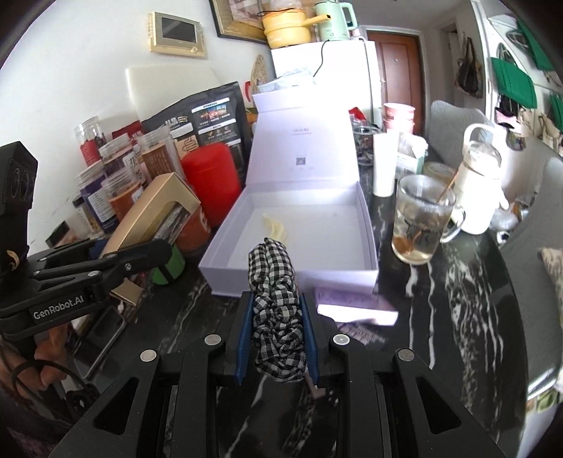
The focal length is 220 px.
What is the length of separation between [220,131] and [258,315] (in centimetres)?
43.5

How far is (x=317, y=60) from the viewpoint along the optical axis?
28.80 inches

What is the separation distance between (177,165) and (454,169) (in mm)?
607

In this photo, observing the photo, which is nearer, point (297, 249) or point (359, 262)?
point (359, 262)

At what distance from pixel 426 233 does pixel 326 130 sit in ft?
1.005

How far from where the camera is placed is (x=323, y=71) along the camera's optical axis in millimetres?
768

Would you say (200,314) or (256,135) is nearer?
(200,314)

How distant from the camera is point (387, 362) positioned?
63mm

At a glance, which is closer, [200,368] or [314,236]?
[200,368]

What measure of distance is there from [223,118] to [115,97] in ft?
0.908

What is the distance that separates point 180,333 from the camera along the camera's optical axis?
0.258 m

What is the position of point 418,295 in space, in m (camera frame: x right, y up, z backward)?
(0.188, -0.072, -0.236)

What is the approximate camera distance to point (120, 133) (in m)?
0.339

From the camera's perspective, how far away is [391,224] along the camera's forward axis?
350 millimetres

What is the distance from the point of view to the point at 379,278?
0.272m

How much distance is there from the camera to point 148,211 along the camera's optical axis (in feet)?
0.437

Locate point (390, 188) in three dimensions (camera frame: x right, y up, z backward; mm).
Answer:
(241, 111, -407)

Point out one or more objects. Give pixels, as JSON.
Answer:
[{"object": "open white lidded gift box", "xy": [366, 226]}, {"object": "clear glass mug", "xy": [419, 226]}]
